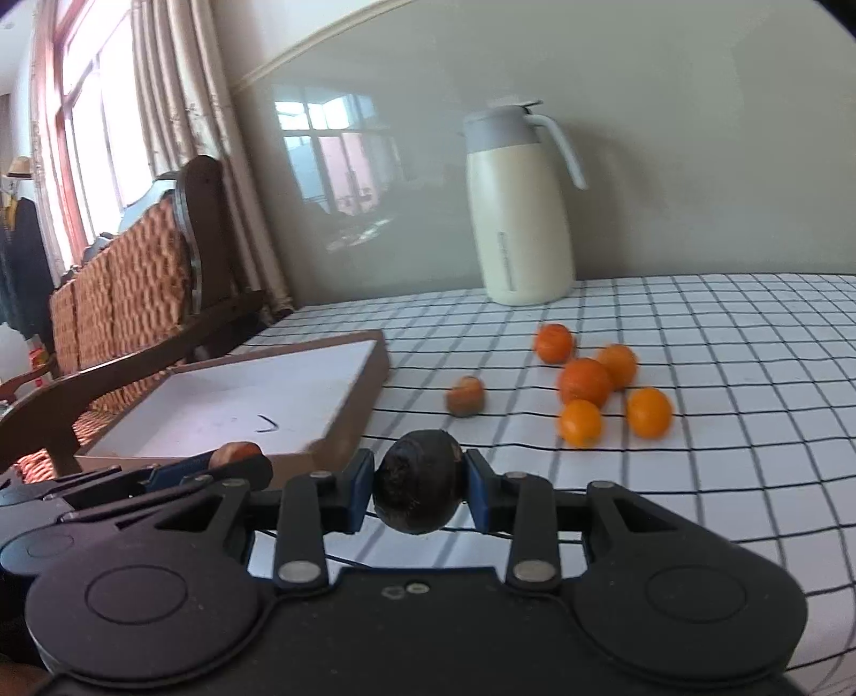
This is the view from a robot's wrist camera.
is the brown stubby fruit over 1cm wide
Reply YES or NO.
Answer: YES
What distance separates the brown stubby fruit from the camera in cm? No need to be exact. Reply in plain English.
Answer: 32cm or so.
